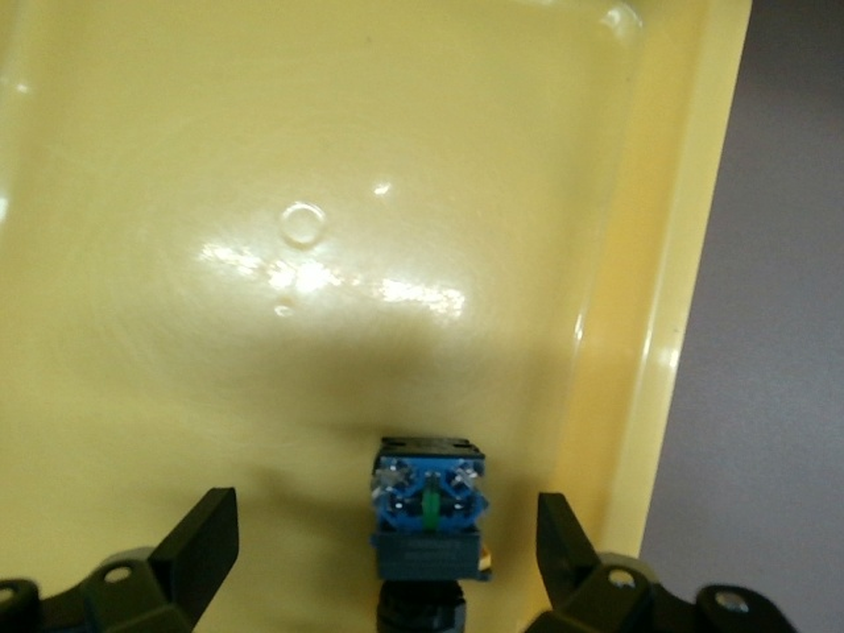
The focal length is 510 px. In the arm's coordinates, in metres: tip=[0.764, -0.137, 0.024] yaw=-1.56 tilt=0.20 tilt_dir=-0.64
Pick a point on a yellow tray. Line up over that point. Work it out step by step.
Yellow tray: pixel (306, 230)
Spot straight below the gripper: (391, 504)
Offset right in the image ≈ -0.029 m
Offset up in the image ≈ 0.092 m
Image right, in the arm's axes = (cos(yaw), sin(yaw)) = (cos(-1.56), sin(-1.56)) = (0.011, -1.000)
Image up, in the arm's axes = (-sin(yaw), cos(yaw)) = (1.000, 0.011)
Move = offset right × image right + offset up × image up = -0.029 × (0.011, -1.000) + 0.092 × (1.000, 0.011) = (0.092, 0.030) m
Target = tip + move = (0.764, -0.137) + (0.092, 0.030) = (0.856, -0.107) m
Distance to move = √(0.092² + 0.030²) = 0.097 m
Lined up before the move (within 0.02 m)? 0.097 ≥ 0.02, so no
